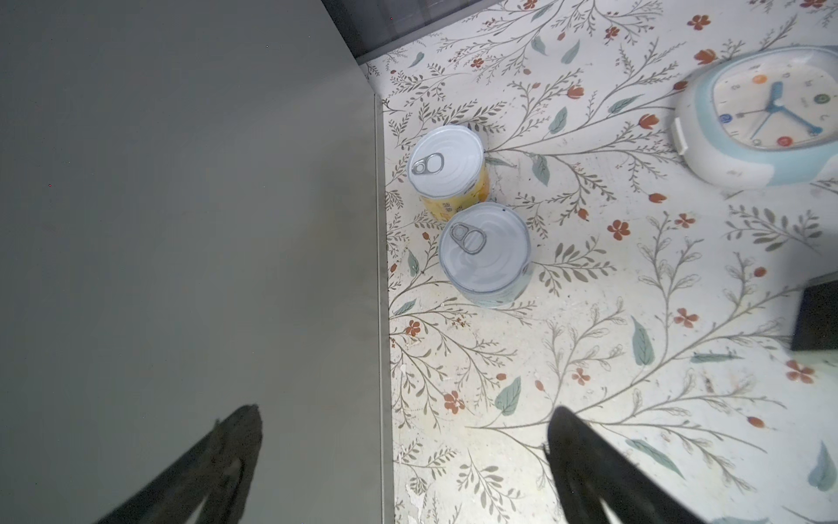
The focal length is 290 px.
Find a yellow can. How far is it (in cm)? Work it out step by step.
Location: (446, 166)
Edge pixels: (415, 188), (483, 152)
Apparent size = sqrt((483 - 415)^2 + (188 - 152)^2) = 77 px
Actual size: about 7.0 cm
Distance from the camera = focal length * actual size / apparent size = 290 * 7.0 / 77 = 26.4 cm
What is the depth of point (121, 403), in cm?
10.5
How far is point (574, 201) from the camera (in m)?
0.28
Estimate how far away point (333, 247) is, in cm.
25.3
